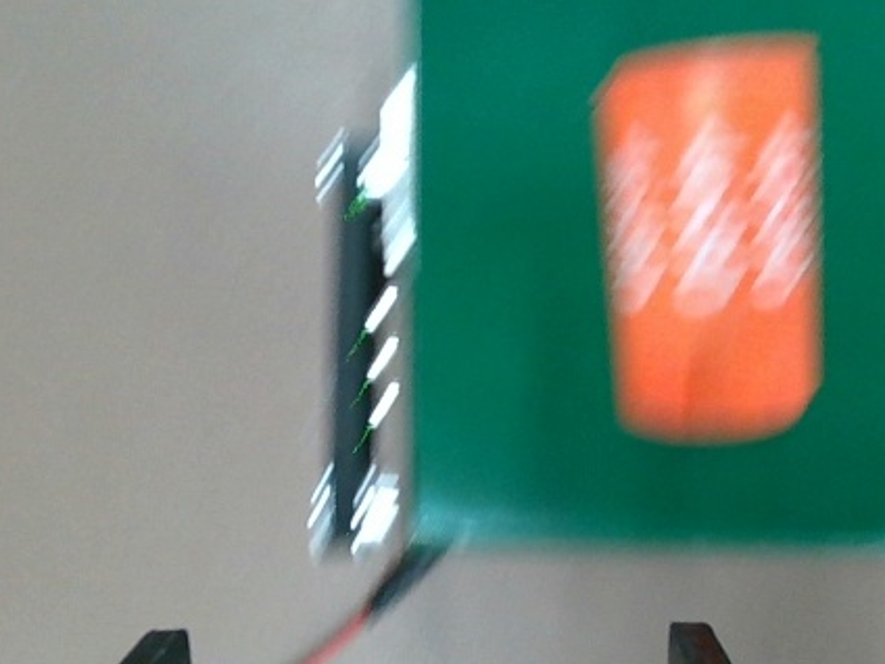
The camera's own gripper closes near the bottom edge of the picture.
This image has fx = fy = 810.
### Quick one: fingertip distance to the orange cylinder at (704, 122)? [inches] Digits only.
5.2

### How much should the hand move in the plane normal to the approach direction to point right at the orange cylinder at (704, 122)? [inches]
right by 2.4, up by 4.4

